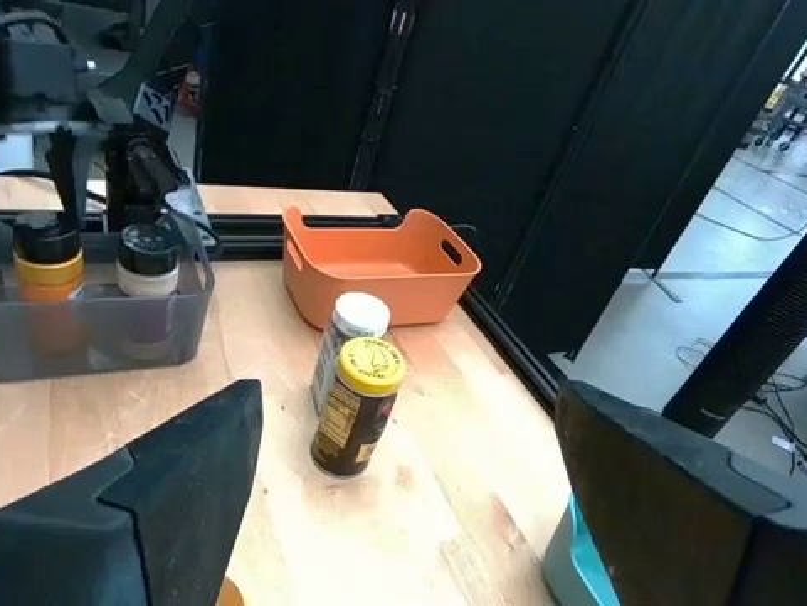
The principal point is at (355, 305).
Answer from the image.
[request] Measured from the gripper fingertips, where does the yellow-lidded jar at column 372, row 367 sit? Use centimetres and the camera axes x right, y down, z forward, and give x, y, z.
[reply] (-0.1, 2.4, 27.0)
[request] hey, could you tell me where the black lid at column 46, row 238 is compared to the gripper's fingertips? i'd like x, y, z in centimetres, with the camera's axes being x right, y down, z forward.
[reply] (-23.3, -6.7, 27.5)
